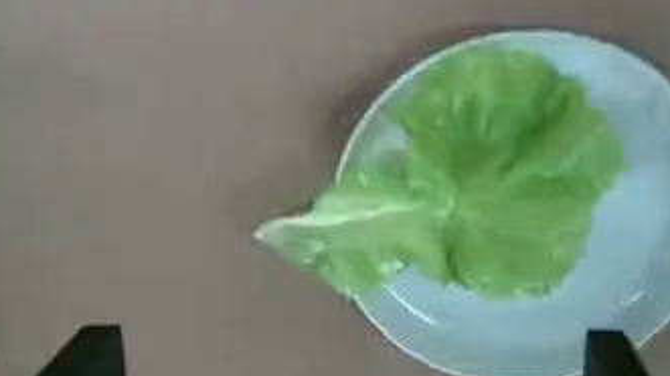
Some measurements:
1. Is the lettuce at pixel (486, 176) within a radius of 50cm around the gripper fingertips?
Yes
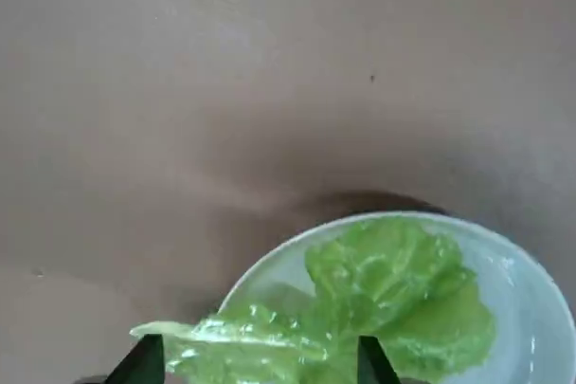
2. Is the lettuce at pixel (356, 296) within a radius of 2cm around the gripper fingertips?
No
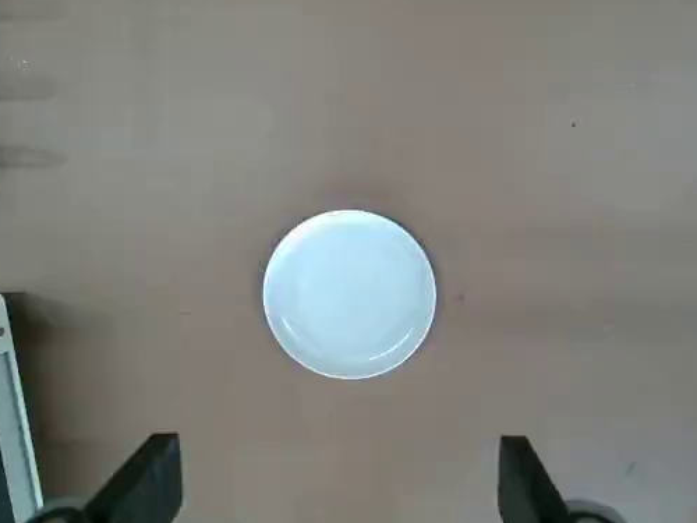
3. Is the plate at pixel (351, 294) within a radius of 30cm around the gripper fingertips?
No
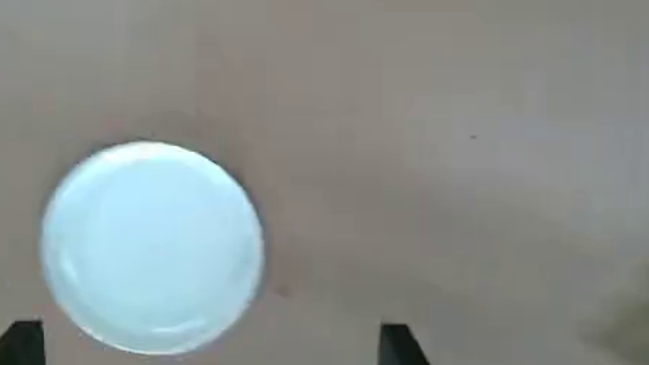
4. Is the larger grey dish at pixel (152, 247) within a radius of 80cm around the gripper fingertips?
Yes
